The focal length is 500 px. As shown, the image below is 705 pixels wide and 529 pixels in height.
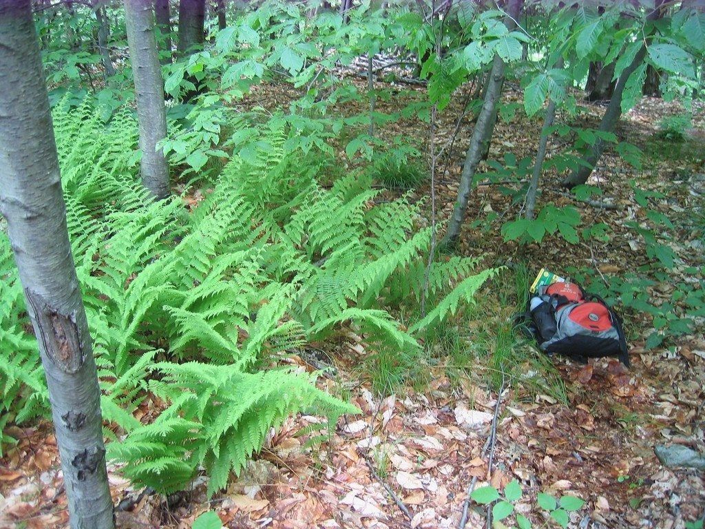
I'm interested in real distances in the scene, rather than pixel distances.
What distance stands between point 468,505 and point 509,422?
2.62 ft

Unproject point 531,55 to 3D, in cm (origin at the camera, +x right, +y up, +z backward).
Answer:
(257, 299, -713)

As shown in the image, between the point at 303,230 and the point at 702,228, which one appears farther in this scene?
the point at 702,228

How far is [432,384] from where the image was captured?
11.1 feet

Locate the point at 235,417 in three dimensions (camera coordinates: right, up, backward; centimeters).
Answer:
(-49, -63, -206)

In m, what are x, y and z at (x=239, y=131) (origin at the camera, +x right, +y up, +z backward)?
(-0.83, 0.98, -3.67)

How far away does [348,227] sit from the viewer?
13.0 feet

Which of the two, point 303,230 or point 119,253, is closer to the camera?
point 119,253

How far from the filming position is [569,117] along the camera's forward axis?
28.1 feet

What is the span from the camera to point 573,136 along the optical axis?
7.70 meters

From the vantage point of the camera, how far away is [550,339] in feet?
12.6

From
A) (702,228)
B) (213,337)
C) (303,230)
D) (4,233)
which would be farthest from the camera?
(702,228)

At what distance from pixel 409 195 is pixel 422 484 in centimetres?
352

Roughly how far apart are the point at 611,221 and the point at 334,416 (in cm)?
476

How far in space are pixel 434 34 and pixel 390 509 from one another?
286 centimetres

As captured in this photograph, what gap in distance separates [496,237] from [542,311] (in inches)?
56.5

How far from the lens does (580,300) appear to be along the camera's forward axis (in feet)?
13.3

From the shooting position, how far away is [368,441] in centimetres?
283

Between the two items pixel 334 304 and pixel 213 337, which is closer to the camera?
pixel 213 337

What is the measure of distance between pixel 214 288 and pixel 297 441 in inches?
38.5

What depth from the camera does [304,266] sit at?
11.5 feet

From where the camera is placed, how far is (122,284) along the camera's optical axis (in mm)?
3111

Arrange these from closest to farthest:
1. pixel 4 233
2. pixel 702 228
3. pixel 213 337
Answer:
pixel 213 337
pixel 4 233
pixel 702 228
